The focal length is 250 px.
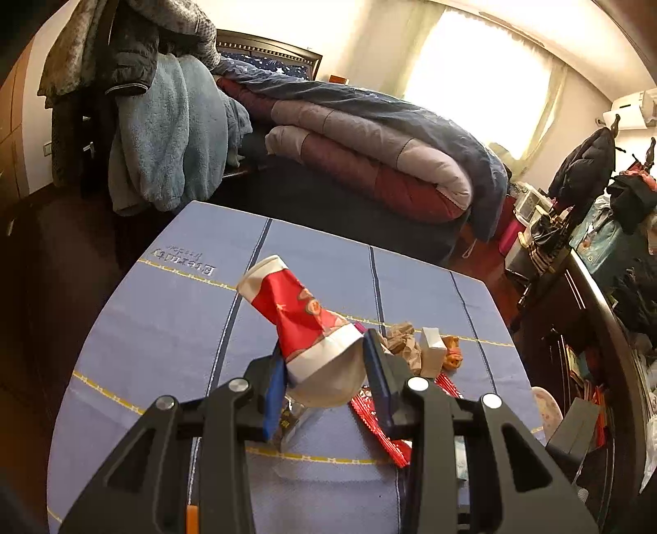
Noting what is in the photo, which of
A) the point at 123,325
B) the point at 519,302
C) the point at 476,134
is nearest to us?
the point at 123,325

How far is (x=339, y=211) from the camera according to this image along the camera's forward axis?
60.3 cm

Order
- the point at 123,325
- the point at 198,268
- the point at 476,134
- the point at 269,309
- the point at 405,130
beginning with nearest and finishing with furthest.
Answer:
the point at 269,309
the point at 123,325
the point at 198,268
the point at 405,130
the point at 476,134

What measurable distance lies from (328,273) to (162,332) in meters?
0.213

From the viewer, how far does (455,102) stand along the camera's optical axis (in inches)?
84.29

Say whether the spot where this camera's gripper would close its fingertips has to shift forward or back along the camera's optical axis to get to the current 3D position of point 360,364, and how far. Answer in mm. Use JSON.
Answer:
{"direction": "back", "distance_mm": 18}

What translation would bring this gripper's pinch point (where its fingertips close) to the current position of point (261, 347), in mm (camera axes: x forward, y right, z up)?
(93, -64, -35)

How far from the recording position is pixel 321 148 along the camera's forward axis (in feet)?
1.849

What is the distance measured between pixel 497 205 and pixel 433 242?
17.4cm

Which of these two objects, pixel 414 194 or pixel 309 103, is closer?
pixel 414 194

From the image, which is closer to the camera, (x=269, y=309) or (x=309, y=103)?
(x=269, y=309)

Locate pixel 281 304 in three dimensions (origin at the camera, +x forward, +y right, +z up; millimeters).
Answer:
(109, -21, -14)

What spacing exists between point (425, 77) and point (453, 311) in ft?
10.313

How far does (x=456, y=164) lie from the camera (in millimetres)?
435

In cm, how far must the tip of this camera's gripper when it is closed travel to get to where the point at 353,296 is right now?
18.5

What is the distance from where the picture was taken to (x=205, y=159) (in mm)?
461

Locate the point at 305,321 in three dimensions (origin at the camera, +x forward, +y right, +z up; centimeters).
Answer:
(10.6, -1.0, -2.1)

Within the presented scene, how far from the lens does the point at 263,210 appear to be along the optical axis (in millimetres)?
720

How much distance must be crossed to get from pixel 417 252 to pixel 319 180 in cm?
29.6

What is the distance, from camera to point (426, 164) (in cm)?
45.3

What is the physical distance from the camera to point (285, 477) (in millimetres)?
143

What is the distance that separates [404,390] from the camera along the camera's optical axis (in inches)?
2.97

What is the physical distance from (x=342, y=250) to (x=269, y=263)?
10.39 inches

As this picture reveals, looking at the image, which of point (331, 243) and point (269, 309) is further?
point (331, 243)

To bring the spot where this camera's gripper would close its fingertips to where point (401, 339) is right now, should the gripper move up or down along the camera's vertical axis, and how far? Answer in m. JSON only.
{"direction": "down", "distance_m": 0.032}

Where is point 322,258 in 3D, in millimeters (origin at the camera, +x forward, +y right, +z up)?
(350, -10, 21)

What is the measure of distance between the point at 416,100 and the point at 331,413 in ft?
10.740
